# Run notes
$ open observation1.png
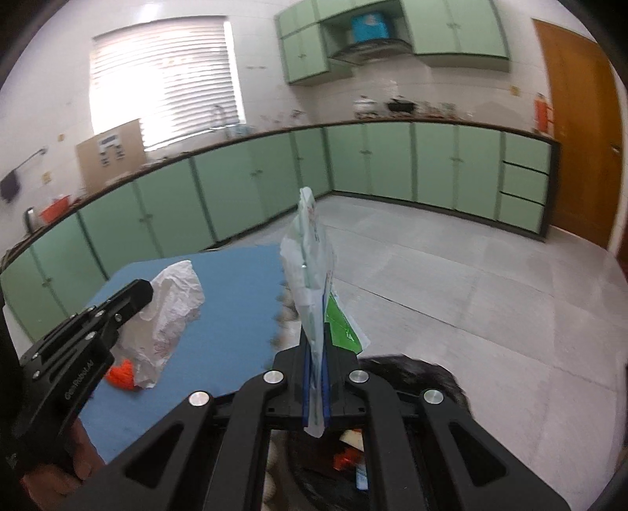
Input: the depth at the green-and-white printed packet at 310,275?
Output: 3.8 in
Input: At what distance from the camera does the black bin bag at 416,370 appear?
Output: 16.7 in
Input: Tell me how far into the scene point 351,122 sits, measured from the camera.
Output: 76.1 in
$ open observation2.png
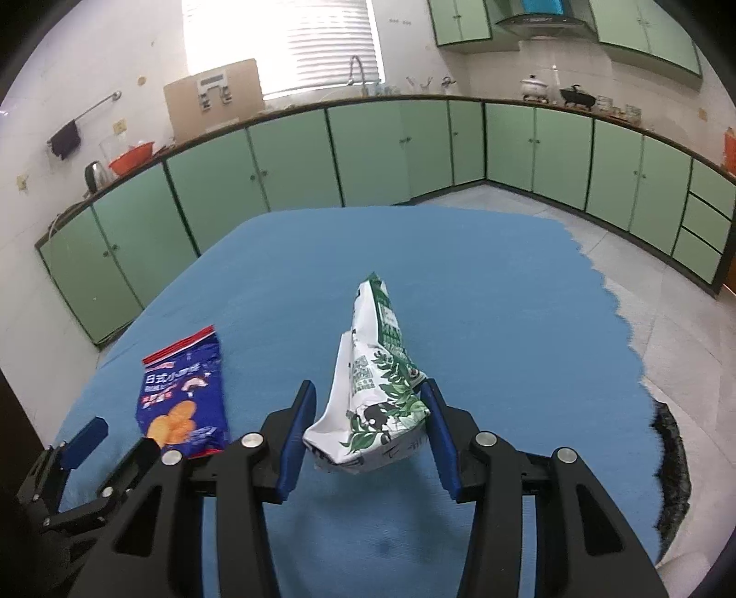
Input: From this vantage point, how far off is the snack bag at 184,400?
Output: 6.9 in
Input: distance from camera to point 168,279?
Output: 48.5 in
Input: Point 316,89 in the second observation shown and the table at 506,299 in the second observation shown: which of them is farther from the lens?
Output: point 316,89 in the second observation shown
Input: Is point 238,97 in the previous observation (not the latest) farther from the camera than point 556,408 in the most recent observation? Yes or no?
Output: yes
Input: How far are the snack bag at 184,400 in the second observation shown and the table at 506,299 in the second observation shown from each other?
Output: 11.1 in
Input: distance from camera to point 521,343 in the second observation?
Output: 7.5 in
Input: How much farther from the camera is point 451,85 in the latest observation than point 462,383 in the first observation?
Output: 52.3 in
